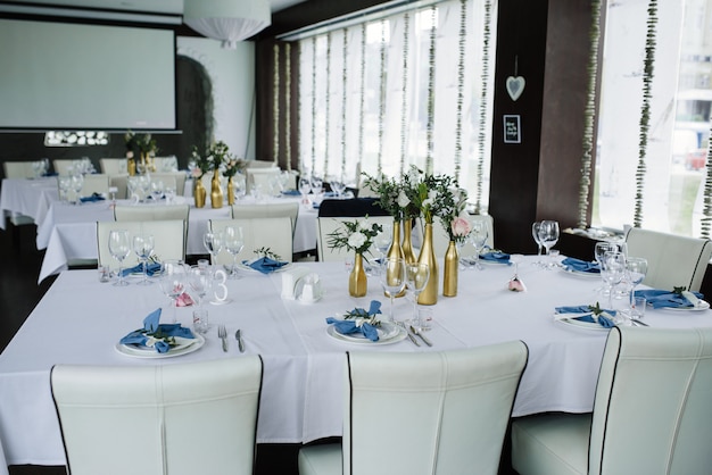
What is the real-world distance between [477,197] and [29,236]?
19.7 ft

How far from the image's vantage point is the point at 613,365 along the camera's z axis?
194cm

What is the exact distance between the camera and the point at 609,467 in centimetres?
209

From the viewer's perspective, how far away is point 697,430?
2088 mm

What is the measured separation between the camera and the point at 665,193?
496 centimetres

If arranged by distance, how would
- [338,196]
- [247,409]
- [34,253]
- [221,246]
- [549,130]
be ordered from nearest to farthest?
[247,409], [221,246], [549,130], [338,196], [34,253]

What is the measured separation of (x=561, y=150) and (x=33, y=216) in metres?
5.41

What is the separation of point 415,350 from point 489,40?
495 centimetres

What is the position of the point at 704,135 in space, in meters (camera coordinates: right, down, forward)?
(2.36, -0.69, 4.64)

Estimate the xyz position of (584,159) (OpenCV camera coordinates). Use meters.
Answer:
(1.87, -0.64, 5.61)

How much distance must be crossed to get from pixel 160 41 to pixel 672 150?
9637 millimetres

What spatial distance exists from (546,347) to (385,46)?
22.2ft

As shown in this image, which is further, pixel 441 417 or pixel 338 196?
pixel 338 196

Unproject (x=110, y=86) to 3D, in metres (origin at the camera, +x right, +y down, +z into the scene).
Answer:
(-4.26, -2.62, 11.91)

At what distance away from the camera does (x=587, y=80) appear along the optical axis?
5504mm

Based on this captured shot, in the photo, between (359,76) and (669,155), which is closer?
(669,155)

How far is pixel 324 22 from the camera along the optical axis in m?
9.34

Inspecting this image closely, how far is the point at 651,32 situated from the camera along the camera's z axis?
4926 mm

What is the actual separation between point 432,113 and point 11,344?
19.5 ft

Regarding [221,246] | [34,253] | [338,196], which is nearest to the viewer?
[221,246]

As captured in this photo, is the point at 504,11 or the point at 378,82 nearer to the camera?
the point at 504,11

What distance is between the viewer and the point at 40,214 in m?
7.04

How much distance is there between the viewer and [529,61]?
561 cm
